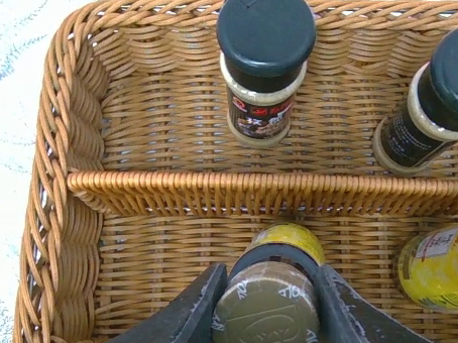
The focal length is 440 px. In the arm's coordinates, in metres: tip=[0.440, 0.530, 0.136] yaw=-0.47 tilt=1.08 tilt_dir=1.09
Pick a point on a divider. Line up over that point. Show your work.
Divider: at (295, 182)
Spot straight below the gripper: (270, 271)
Offset right in the image ≈ 0.013 m
Offset up in the image ≈ 0.050 m
Image right, in the arm's axes = (cos(yaw), sin(yaw)) = (cos(-0.47), sin(-0.47)) = (0.892, -0.453)
Image up, in the arm's axes = (-sin(yaw), cos(yaw)) = (0.453, 0.892)
Move = offset right × image right + offset up × image up = 0.013 × (0.892, -0.453) + 0.050 × (0.453, 0.892) = (0.034, 0.039) m
Target = tip + move = (0.440, 0.530) + (0.034, 0.039) = (0.474, 0.569) m
Distance to move = √(0.034² + 0.039²) = 0.052 m
Lined up before moving (within 0.02 m)? 0.052 ≥ 0.02, so no
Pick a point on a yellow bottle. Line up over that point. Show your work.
Yellow bottle: at (264, 326)
Spot straight below the gripper: (270, 271)
Offset right in the image ≈ -0.002 m
Offset up in the image ≈ -0.017 m
Image right, in the arm's axes = (cos(yaw), sin(yaw)) = (cos(-0.47), sin(-0.47)) = (0.892, -0.453)
Image up, in the arm's axes = (-sin(yaw), cos(yaw)) = (0.453, 0.892)
Move = offset right × image right + offset up × image up = -0.002 × (0.892, -0.453) + (-0.017) × (0.453, 0.892) = (-0.009, -0.014) m
Target = tip + move = (0.440, 0.530) + (-0.009, -0.014) = (0.431, 0.516) m
Distance to move = √((-0.009)² + (-0.014)²) = 0.017 m
Lined up before moving (within 0.02 m)? 0.017 < 0.02, so yes
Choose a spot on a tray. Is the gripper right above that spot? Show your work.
Tray: at (46, 224)
Spot straight below the gripper: (270, 271)
Offset right in the image ≈ -0.110 m
Offset up in the image ≈ 0.029 m
Image right, in the arm's axes = (cos(yaw), sin(yaw)) = (cos(-0.47), sin(-0.47)) = (0.892, -0.453)
Image up, in the arm's axes = (-sin(yaw), cos(yaw)) = (0.453, 0.892)
Move = offset right × image right + offset up × image up = -0.110 × (0.892, -0.453) + 0.029 × (0.453, 0.892) = (-0.085, 0.076) m
Target = tip + move = (0.440, 0.530) + (-0.085, 0.076) = (0.355, 0.606) m
Distance to move = √((-0.085)² + 0.076²) = 0.114 m
Lined up (within 0.02 m)? 0.114 ≥ 0.02, so no
